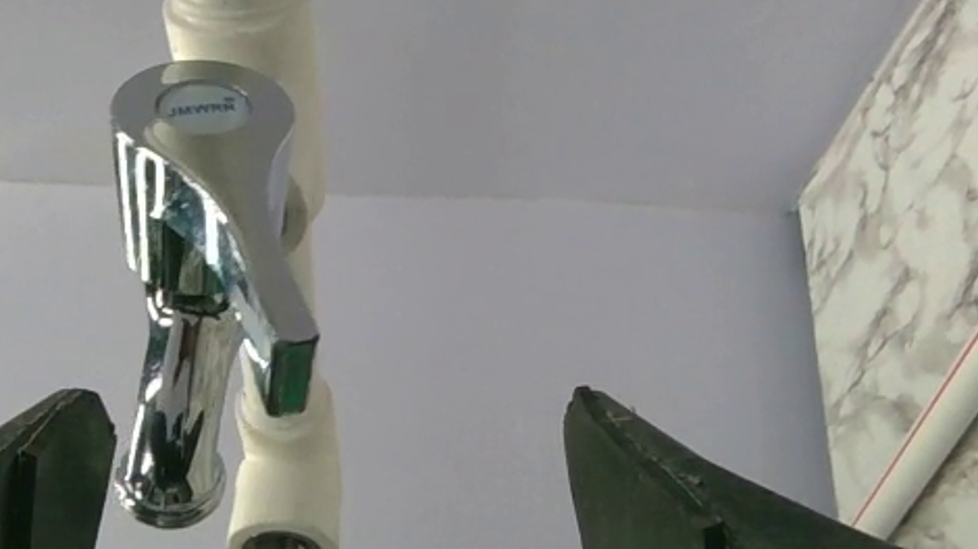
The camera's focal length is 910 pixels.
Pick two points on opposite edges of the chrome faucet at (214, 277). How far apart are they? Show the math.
Physical size ≈ 7.8 cm
Edges: (214, 63), (216, 506)
Size in pixels = √((216 - 214)² + (506 - 63)²) = 443 px
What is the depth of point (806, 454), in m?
0.813
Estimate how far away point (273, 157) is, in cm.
13.5
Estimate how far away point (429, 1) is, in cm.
70.2
